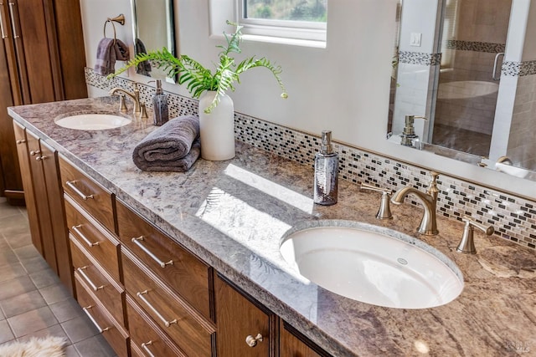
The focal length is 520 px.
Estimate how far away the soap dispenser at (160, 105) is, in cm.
225.6
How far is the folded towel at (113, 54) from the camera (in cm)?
272.9
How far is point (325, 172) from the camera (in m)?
1.42
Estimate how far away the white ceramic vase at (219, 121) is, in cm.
181.1
